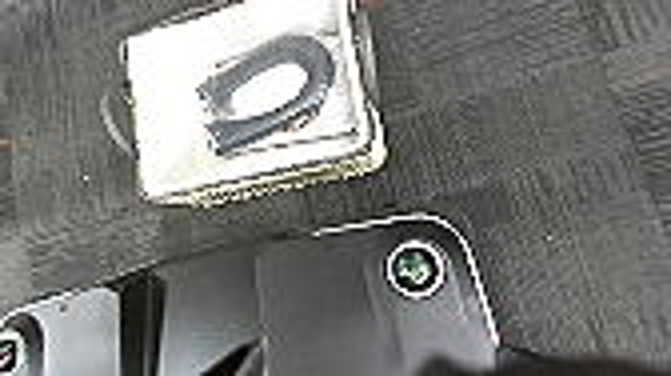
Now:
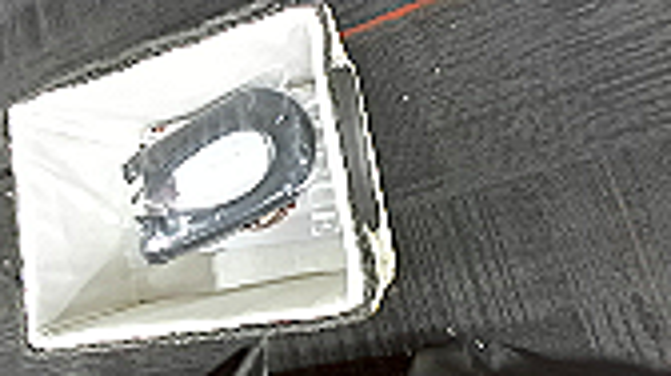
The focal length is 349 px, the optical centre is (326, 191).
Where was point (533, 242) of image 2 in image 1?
[475, 138]
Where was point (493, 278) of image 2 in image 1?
[449, 162]
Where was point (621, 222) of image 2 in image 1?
[529, 123]
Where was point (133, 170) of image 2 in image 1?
[204, 91]
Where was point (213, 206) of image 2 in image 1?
[262, 113]
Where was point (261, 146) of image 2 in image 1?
[297, 73]
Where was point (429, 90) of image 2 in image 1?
[410, 41]
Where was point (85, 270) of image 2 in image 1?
[172, 156]
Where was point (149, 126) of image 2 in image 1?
[213, 62]
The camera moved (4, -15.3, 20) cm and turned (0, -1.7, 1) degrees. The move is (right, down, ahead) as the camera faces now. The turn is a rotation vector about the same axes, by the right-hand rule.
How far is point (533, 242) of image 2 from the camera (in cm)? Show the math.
In image 1: (475, 138)
Lens distortion: small
Without the rotation = (475, 138) rotated by (0, 1.7, -1) degrees = (486, 135)
Disparity in y = 135 - 242 = -107 px
Pixels from centre = 135 - 191 = -56 px
Depth = (focal length * move down - pixels from centre * move ahead) / disparity = (349 * (-15.3) - (-56) * 20) / (-107) = (-5339.7 - (-1120)) / (-107) = -4219.7 / (-107) = 39.4 cm
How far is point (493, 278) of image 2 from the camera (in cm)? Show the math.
In image 1: (449, 162)
Lens distortion: small
Without the rotation = (449, 162) rotated by (0, 1.7, -1) degrees = (460, 159)
Disparity in y = 159 - 278 = -119 px
Pixels from centre = 159 - 191 = -32 px
Depth = (focal length * move down - pixels from centre * move ahead) / disparity = (349 * (-15.3) - (-32) * 20) / (-119) = (-5339.7 - (-640)) / (-119) = -4699.7 / (-119) = 39.5 cm
